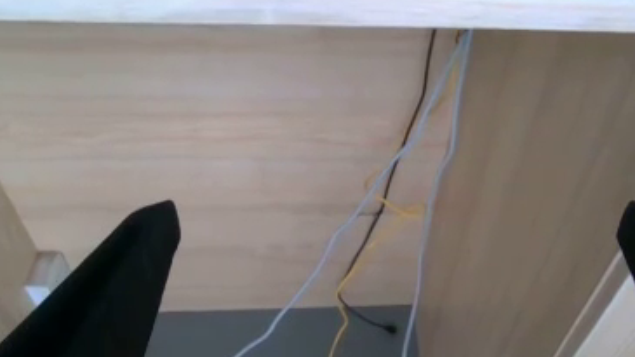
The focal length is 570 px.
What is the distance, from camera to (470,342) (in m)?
0.810

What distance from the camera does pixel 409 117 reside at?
0.925 meters

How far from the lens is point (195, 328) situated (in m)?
1.229

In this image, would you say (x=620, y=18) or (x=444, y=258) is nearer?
(x=620, y=18)

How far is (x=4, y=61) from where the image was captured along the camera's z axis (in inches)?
34.29

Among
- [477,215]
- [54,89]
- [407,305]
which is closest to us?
[477,215]

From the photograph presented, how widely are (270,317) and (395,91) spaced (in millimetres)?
592

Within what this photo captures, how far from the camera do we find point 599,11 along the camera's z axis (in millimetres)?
256

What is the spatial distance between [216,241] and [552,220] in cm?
71.2

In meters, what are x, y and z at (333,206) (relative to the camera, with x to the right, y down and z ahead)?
(0.031, 0.052, 1.057)

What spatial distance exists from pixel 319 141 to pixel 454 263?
0.292m

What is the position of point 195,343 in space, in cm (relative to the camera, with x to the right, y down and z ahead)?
(-25.0, 34.4, 120.5)

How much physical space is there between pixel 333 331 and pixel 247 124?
50.8 cm

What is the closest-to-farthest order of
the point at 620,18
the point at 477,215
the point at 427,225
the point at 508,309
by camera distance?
the point at 620,18, the point at 508,309, the point at 477,215, the point at 427,225

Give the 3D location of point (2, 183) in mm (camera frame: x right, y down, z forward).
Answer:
(-520, 12, 1019)

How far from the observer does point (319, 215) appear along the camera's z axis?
42.16 inches

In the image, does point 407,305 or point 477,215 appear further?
point 407,305

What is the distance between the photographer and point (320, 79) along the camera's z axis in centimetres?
88.2

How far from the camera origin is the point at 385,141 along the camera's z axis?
959 millimetres

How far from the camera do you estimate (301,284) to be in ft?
3.954

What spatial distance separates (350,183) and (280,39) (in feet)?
0.935

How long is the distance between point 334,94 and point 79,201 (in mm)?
492

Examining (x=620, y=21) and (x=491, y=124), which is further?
(x=491, y=124)
